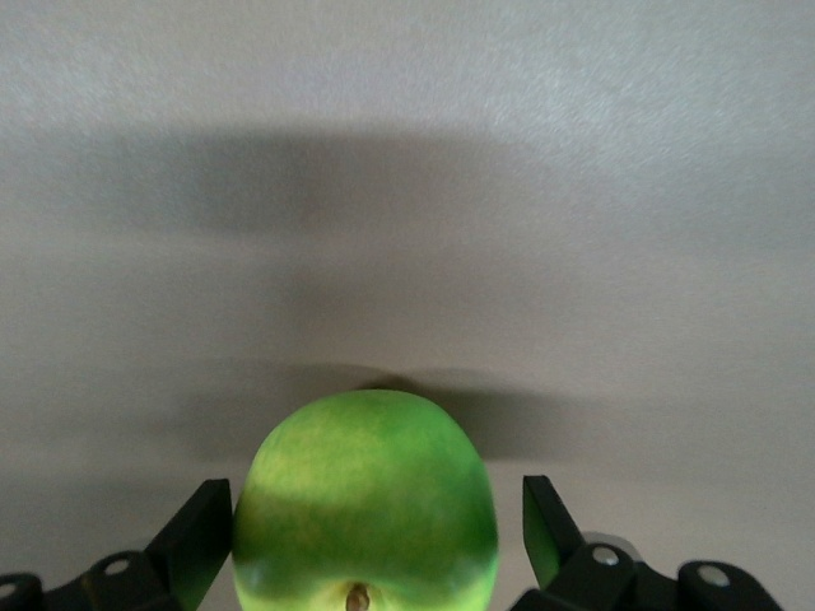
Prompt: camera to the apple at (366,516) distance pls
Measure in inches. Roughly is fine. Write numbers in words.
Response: Five inches

